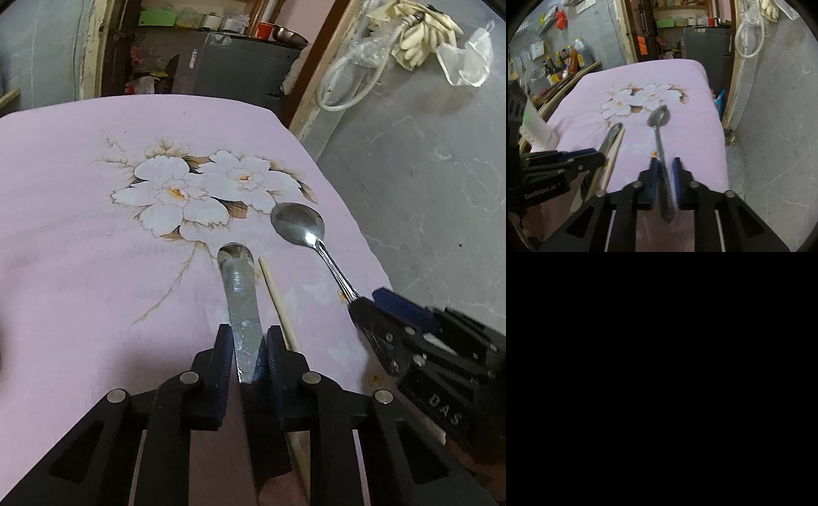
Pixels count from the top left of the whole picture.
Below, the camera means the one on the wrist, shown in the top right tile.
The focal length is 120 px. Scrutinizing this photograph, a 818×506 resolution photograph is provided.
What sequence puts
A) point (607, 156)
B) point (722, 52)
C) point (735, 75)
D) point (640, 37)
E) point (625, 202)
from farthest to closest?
point (640, 37) > point (722, 52) > point (735, 75) > point (607, 156) > point (625, 202)

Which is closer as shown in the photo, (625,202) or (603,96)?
(625,202)

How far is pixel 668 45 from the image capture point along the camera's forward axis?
1.499 metres

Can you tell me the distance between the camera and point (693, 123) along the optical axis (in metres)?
0.167

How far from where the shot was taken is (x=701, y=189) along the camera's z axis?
0.071 meters

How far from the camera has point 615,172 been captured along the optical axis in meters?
0.126

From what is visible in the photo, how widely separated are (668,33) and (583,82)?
65.98 inches

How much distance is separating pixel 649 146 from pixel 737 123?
101.9 centimetres

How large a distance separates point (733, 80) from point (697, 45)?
1.460 feet

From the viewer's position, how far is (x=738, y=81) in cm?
64.9

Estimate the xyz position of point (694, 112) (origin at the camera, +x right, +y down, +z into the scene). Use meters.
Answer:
(0.050, -0.022, 0.183)

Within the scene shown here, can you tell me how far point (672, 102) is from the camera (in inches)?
8.12

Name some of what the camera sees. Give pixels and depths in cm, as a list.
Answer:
- pink tablecloth [688, 81]: 25.1 cm
- spoon [660, 135]: 15.6 cm

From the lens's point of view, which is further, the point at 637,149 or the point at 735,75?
the point at 735,75

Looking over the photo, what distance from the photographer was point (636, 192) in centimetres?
7.0

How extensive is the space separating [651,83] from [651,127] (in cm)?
14.3

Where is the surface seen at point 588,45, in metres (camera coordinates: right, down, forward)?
(-0.528, -0.579, 0.573)

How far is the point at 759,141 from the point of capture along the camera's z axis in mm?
548
